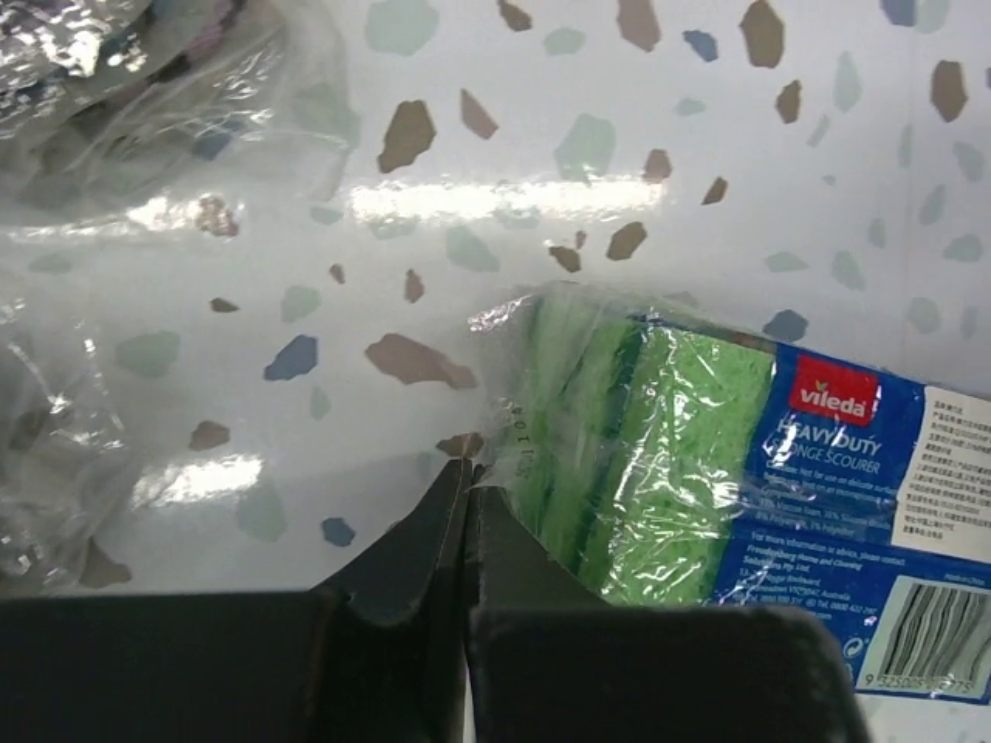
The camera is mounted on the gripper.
The blue-green sponge pack appears at a camera distance of 11.6cm.
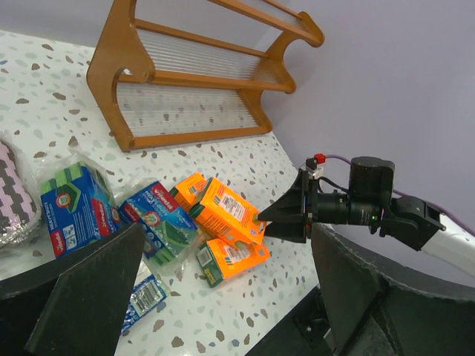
The label at [228, 203] appears at a camera distance of 50.5cm.
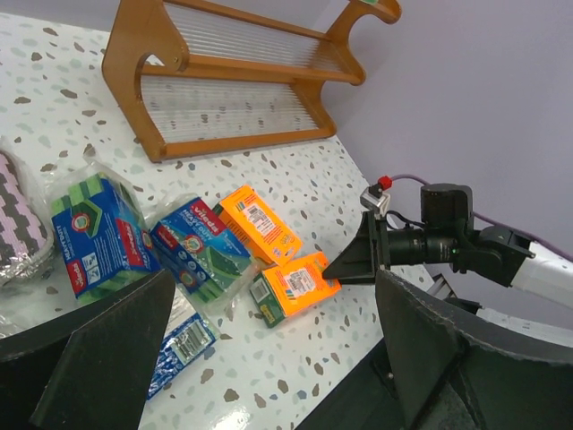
The label at [253, 212] appears at a camera distance of 52.5cm.
